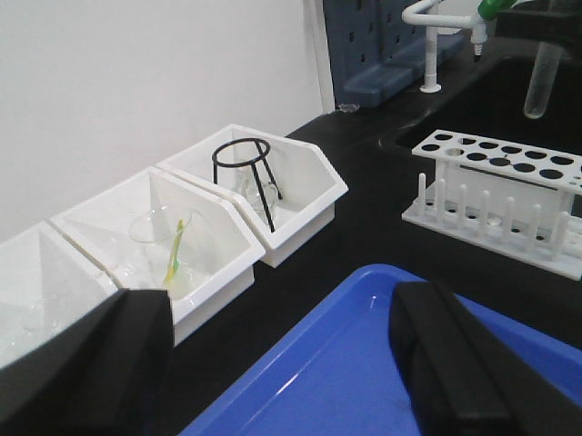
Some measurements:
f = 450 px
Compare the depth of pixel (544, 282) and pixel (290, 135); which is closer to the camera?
pixel (544, 282)
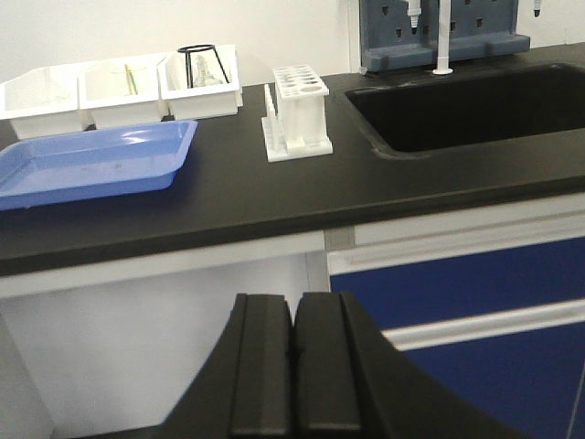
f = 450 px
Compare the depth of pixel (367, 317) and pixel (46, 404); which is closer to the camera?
pixel (367, 317)
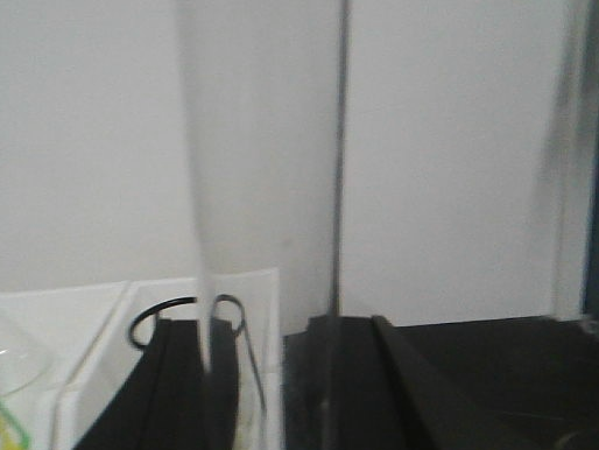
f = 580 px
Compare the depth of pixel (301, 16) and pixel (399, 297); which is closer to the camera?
pixel (301, 16)
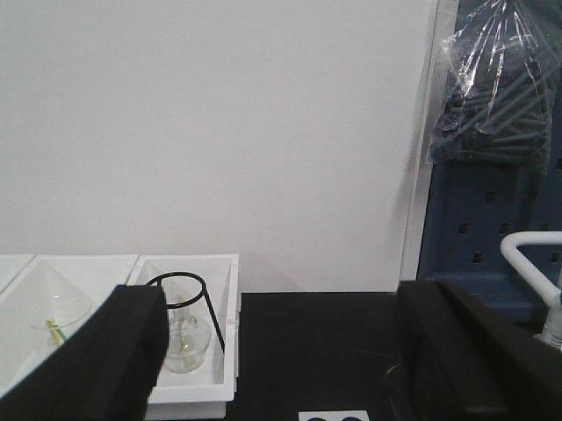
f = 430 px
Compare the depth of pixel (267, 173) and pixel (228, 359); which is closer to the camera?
pixel (228, 359)
